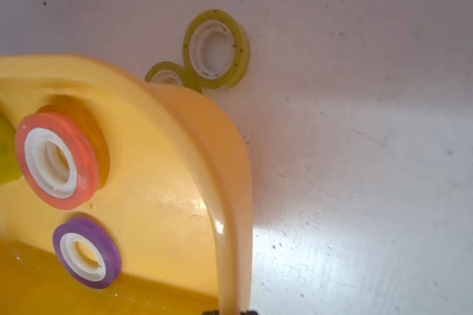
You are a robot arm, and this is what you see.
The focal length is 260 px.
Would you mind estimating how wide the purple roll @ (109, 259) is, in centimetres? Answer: roughly 5.4 centimetres
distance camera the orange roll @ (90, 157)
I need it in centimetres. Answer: It's about 15.3 centimetres away.
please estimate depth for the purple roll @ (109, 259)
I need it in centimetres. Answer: Looks like 18.5 centimetres.
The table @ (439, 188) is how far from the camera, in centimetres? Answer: Roughly 16.8 centimetres from the viewpoint.
